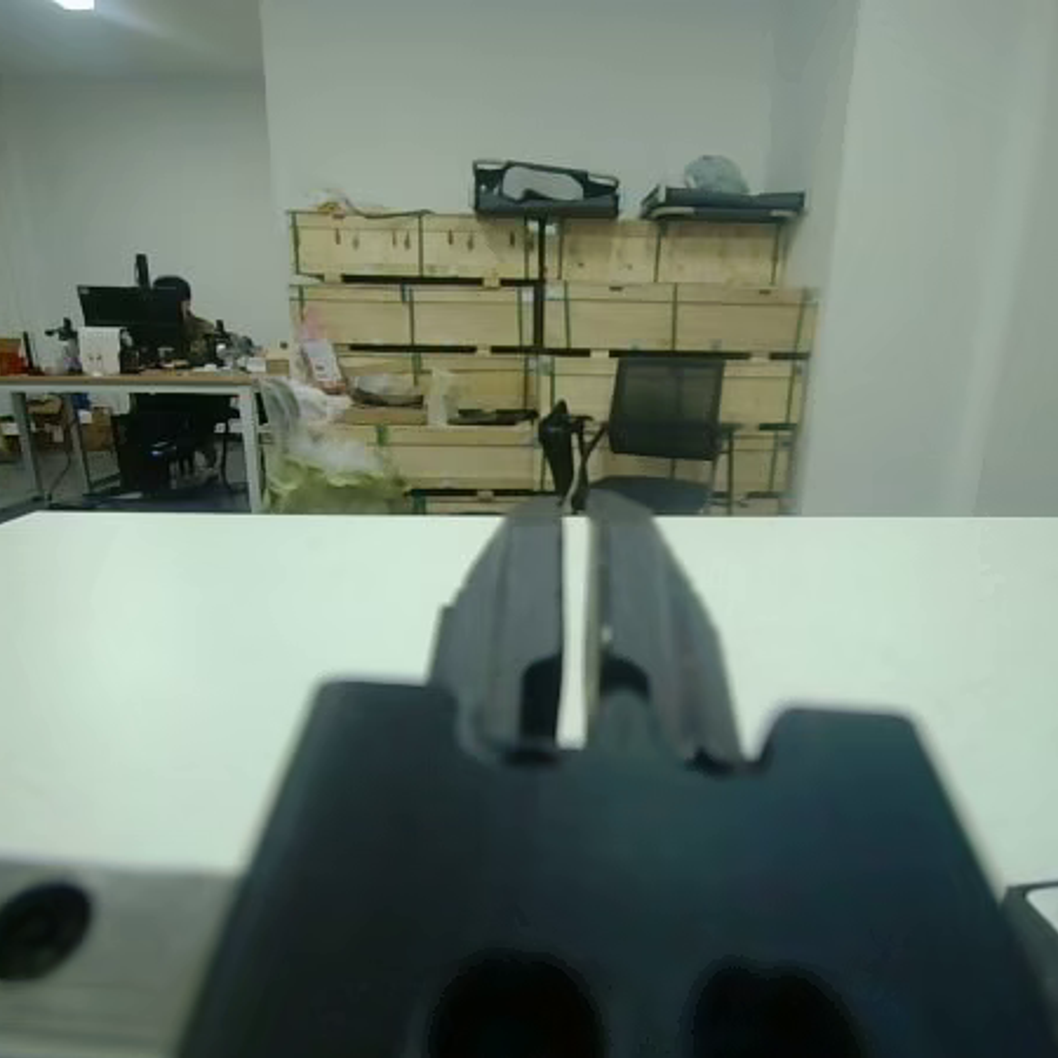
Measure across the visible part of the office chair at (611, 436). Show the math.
Physical span ≈ 68.2 cm
Endpoints: (541, 436), (730, 436)
Span in pixels = 730 − 541 = 189 px
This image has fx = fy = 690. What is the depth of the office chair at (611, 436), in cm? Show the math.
Distance from the camera = focal length × physical span ÷ span in pixels = 690 × 68.2 ÷ 189 = 249.0 cm
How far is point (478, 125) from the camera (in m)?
2.80
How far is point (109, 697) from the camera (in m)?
0.34
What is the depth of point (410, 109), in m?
2.79
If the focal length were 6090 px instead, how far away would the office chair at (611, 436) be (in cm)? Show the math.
Distance from the camera = focal length × physical span ÷ span in pixels = 6090 × 68.2 ÷ 189 = 2197.6 cm
